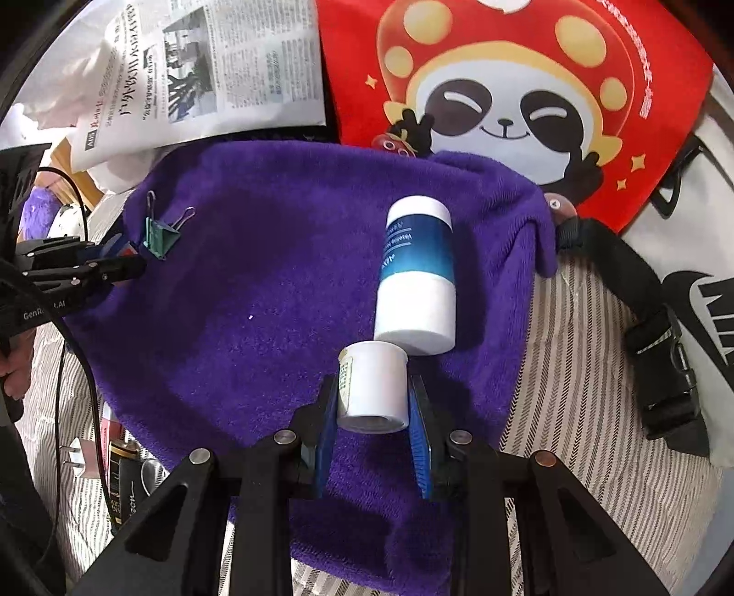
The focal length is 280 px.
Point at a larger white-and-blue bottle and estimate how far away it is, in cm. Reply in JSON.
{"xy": [418, 275], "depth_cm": 11.3}
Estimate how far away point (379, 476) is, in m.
0.111
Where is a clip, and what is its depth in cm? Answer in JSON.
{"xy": [161, 234], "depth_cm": 16.6}
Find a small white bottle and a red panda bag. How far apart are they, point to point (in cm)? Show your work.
Small white bottle: at (374, 390), depth ≈ 9.6 cm
Red panda bag: at (505, 92), depth ≈ 10.2 cm
Offset in the image plane ≈ 15.8 cm
Depth offset = 10.2 − 9.6 = 0.6 cm
Straight-line distance = √(offset in the image plane² + depth offset²) = √(15.8² + 0.6²) = 15.8 cm
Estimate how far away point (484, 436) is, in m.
0.091
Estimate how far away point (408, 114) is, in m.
0.138
